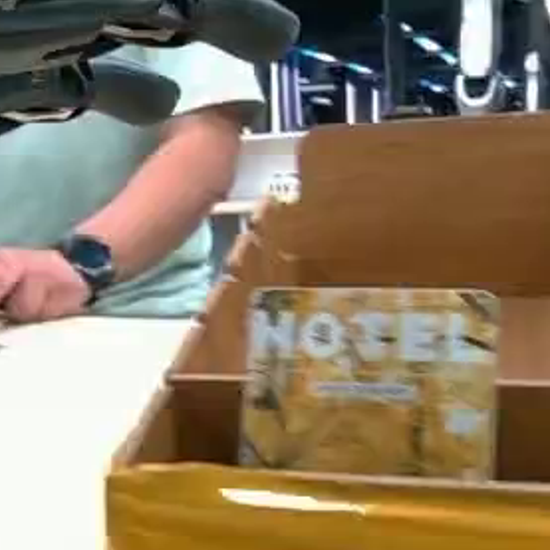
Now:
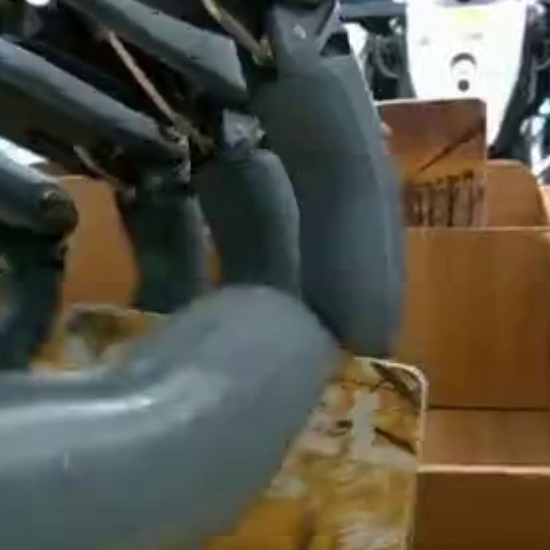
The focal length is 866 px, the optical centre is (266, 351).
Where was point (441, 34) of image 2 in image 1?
out of view
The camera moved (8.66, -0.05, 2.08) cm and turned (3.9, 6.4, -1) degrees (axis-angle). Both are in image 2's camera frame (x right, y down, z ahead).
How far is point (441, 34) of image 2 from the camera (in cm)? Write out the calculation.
Same point in image 1: out of view, so can't triangulate
Depth ≈ 215.1 cm
